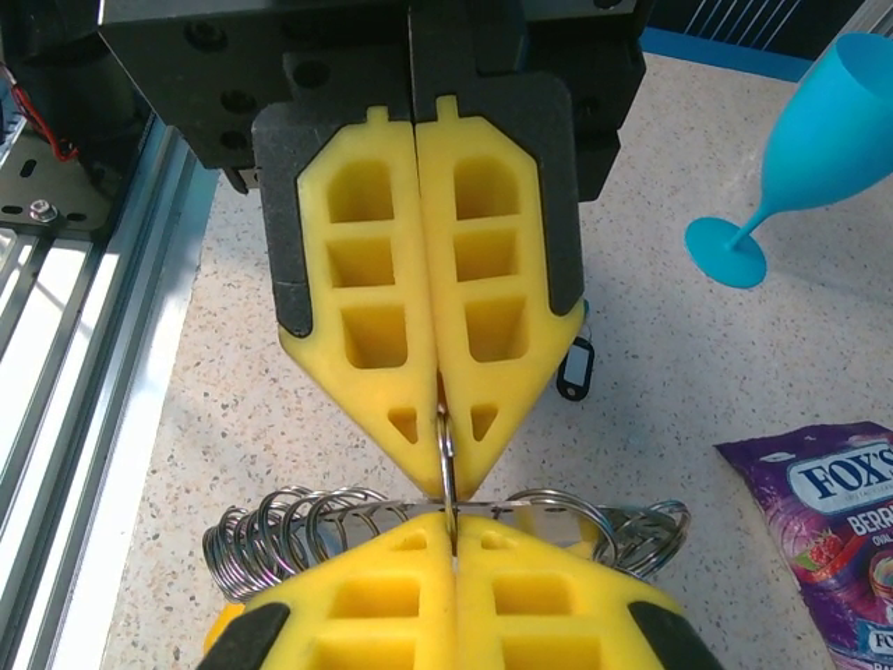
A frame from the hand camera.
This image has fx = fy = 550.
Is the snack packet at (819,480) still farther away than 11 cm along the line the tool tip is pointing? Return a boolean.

true

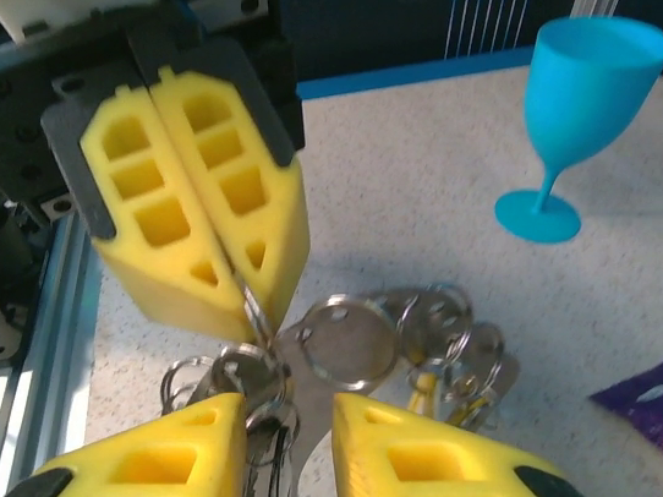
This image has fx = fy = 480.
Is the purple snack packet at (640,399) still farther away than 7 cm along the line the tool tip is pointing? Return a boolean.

true

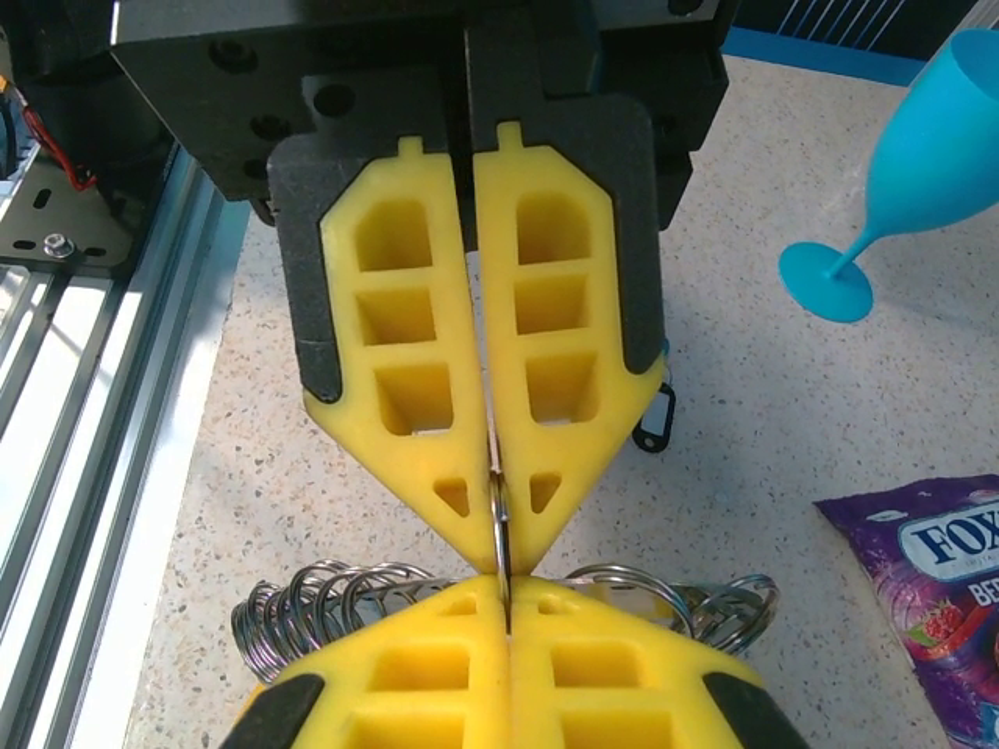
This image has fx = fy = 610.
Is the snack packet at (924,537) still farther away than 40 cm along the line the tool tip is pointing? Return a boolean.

false

